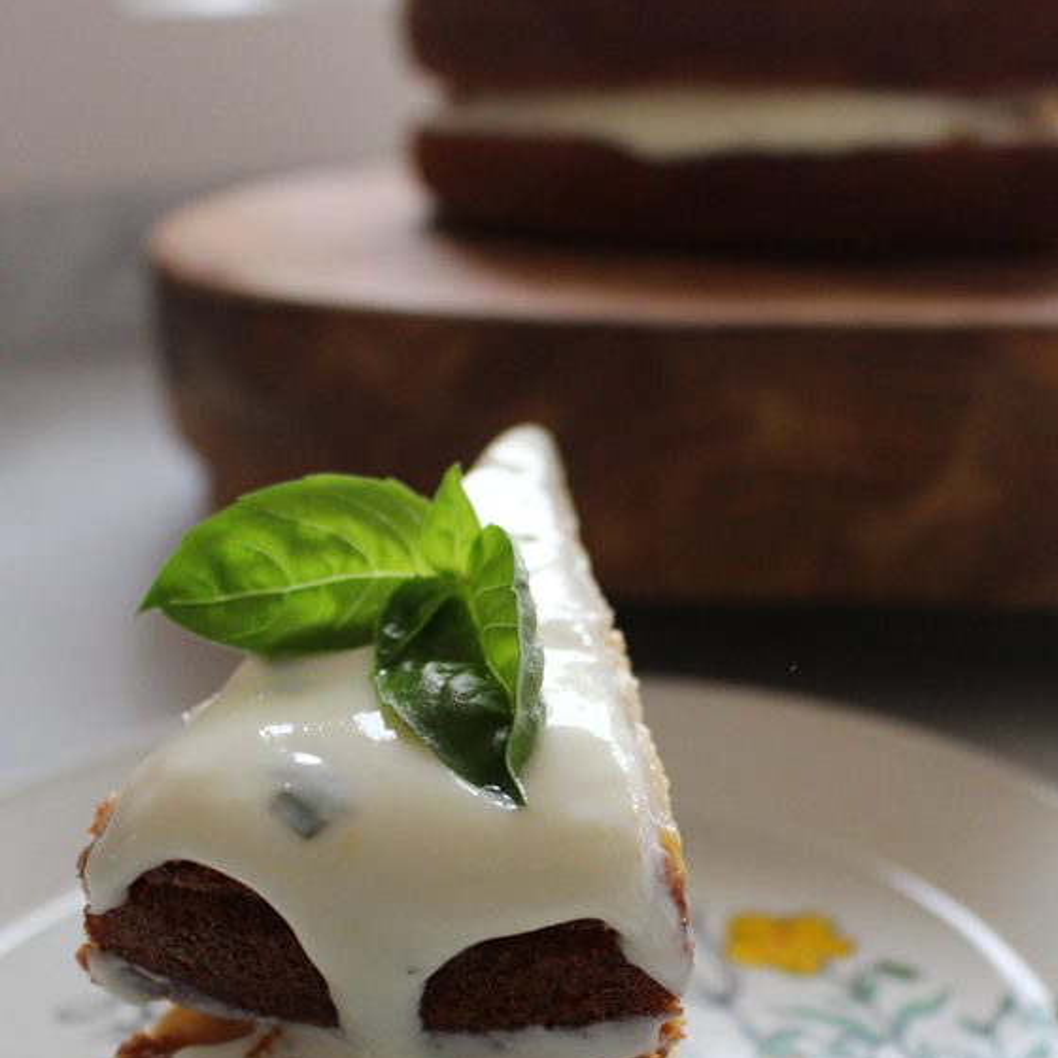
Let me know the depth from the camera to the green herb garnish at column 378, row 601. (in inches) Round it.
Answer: 13
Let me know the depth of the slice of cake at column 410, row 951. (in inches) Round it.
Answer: 12
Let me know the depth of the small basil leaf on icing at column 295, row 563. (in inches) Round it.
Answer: 13
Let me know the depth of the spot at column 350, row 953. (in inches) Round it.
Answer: 12
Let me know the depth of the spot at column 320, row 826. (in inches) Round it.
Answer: 12
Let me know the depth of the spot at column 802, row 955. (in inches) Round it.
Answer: 15
